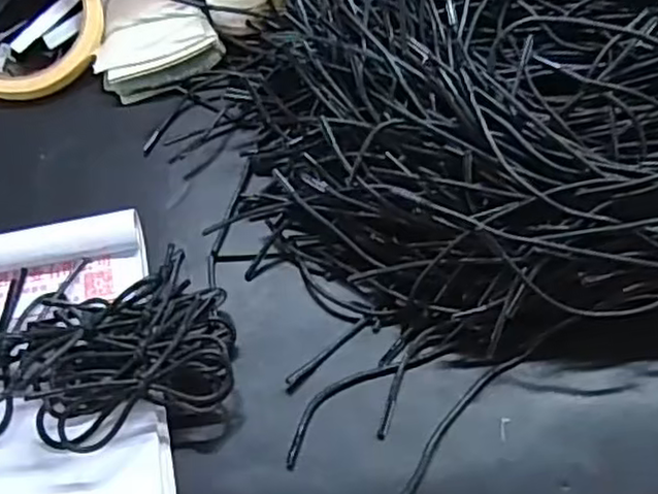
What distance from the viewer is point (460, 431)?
1.003 feet

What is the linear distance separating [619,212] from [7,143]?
1.046 ft

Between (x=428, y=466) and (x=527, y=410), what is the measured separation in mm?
50

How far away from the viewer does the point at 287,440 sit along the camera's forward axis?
30.5 centimetres

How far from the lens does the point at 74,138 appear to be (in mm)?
391

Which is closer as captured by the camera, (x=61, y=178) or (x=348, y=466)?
(x=348, y=466)

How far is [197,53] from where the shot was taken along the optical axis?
40.6cm

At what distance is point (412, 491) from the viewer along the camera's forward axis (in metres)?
0.29

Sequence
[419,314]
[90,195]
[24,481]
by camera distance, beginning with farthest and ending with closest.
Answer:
1. [90,195]
2. [419,314]
3. [24,481]

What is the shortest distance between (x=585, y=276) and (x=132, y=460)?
8.07 inches

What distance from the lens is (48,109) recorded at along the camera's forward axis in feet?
1.32

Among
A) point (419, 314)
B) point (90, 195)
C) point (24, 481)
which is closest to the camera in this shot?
point (24, 481)

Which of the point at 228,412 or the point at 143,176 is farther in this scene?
the point at 143,176

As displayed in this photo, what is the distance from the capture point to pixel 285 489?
29.3cm

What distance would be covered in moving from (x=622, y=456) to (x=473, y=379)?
6.7 cm

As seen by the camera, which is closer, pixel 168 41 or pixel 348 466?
pixel 348 466

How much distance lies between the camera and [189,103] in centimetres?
40.0

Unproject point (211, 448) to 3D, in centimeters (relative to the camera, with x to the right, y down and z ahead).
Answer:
(-5.1, 8.7, 30.5)

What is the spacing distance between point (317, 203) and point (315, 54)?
0.08m

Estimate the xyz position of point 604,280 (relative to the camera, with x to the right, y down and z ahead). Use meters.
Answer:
(0.117, 0.014, 0.305)

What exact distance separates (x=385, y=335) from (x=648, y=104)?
0.16 m

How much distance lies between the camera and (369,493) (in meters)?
0.29

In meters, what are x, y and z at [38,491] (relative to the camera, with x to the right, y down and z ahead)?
(-0.119, 0.101, 0.287)
